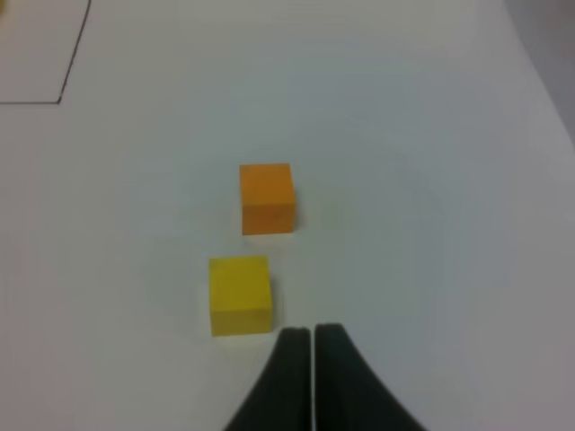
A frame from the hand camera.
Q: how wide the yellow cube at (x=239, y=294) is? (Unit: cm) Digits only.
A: 4.0
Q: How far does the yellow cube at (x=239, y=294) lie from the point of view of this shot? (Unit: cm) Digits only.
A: 35.7
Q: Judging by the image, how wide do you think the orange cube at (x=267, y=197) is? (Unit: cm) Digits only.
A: 4.1
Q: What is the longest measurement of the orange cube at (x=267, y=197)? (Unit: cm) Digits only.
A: 5.7
